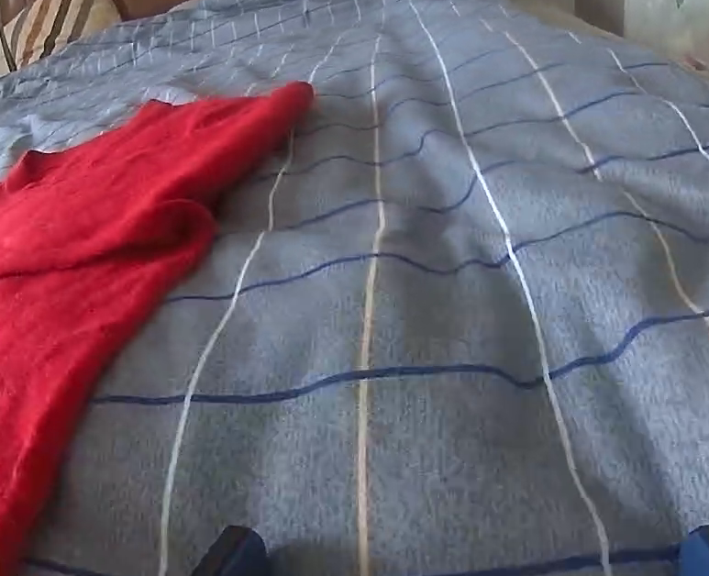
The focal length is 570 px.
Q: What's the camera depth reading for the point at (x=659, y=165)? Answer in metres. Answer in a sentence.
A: The point at (x=659, y=165) appears at a camera distance of 0.189 m.
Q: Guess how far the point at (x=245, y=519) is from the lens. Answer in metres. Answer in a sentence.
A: Judging by eye, the point at (x=245, y=519) is 0.113 m from the camera.
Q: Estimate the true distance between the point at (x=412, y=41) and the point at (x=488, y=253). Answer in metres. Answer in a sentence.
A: The Euclidean distance from the point at (x=412, y=41) to the point at (x=488, y=253) measures 0.358 m.
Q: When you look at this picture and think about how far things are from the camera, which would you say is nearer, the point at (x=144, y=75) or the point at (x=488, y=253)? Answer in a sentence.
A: Comparing the point at (x=144, y=75) with the point at (x=488, y=253), the nearer to the camera is the point at (x=488, y=253).
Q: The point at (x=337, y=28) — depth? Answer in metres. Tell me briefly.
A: The point at (x=337, y=28) sits 0.720 m from the camera.
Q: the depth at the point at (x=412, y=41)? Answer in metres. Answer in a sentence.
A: The point at (x=412, y=41) appears at a camera distance of 0.469 m.
